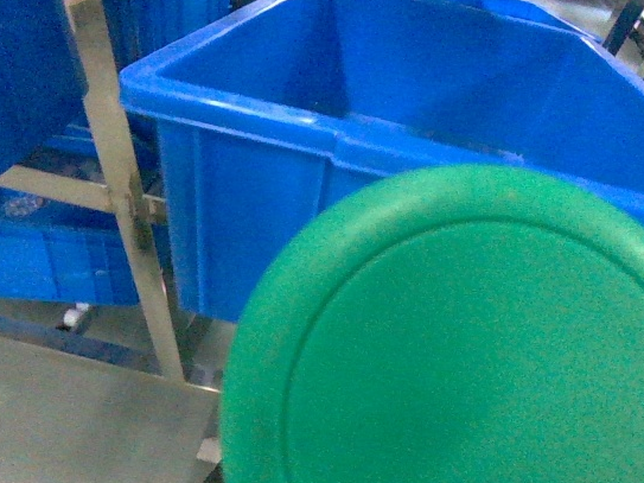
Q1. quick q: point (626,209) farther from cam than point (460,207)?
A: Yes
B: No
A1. A

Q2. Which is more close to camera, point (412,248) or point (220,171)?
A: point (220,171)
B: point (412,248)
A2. B

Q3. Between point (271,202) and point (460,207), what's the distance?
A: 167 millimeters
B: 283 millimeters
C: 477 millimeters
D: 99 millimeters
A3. A

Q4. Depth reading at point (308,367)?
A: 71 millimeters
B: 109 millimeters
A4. B

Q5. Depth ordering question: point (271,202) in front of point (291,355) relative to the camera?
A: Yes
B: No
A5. B

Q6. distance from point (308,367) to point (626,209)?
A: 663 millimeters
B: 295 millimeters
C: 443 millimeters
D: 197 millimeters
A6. D

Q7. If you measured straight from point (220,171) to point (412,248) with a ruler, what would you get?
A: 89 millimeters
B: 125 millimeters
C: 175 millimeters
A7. C

